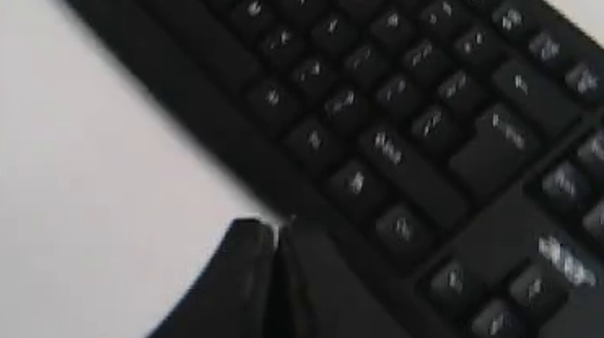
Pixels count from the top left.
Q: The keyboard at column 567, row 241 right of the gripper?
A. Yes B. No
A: A.
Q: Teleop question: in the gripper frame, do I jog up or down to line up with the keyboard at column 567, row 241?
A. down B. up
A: A.
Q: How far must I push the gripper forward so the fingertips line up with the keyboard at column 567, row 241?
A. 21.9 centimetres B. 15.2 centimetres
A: B.
